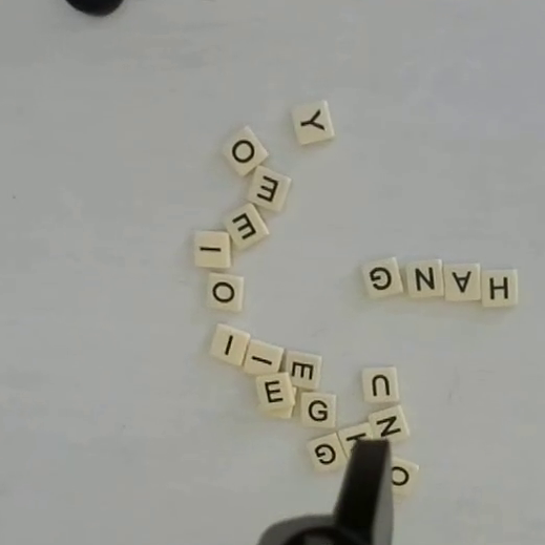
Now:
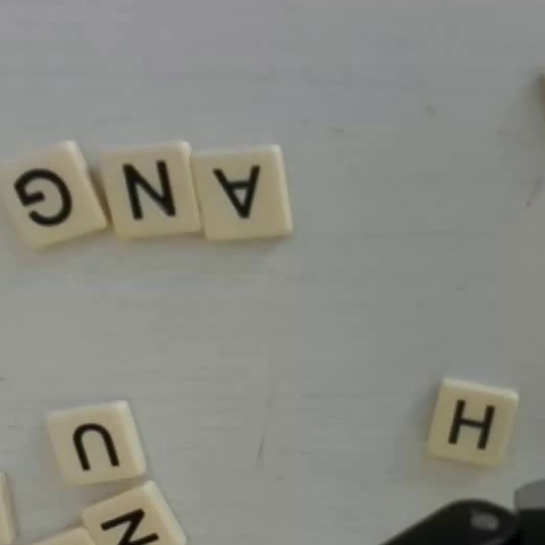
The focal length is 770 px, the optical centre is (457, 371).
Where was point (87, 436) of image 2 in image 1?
[378, 380]
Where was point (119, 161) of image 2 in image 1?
[413, 266]
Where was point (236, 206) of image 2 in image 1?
[460, 287]
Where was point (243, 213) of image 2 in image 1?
[462, 290]
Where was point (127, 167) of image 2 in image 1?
[416, 269]
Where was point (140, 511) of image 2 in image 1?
[394, 417]
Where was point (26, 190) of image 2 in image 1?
[374, 275]
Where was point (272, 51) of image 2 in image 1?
[480, 228]
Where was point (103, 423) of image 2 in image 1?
[385, 375]
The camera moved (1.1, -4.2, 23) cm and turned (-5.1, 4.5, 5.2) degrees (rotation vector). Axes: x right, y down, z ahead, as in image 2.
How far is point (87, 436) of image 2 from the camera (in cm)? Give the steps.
Same point in image 1: (378, 380)
Lens distortion: small
Corrected for the turn = (378, 380) rotated by (5.1, -4.5, -5.2) degrees = (314, 321)
Shift in x = 314 - 87 = 227 px
Pixels from centre = 314 - 457 = -143 px
Depth = (focal length · move right - pixels from centre · move ahead) / shift = (770 · 1.1 - (-143) · 23) / 227 = (847 - (-3289)) / 227 = 4136 / 227 = 18.2 cm
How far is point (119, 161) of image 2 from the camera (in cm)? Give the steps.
Same point in image 1: (413, 266)
Lens distortion: small
Corrected for the turn = (413, 266) rotated by (5.1, -4.5, -5.2) degrees = (338, 201)
Shift in x = 338 - 119 = 219 px
Pixels from centre = 338 - 457 = -119 px
Depth = (focal length · move right - pixels from centre · move ahead) / shift = (770 · 1.1 - (-119) · 23) / 219 = (847 - (-2737)) / 219 = 3584 / 219 = 16.4 cm
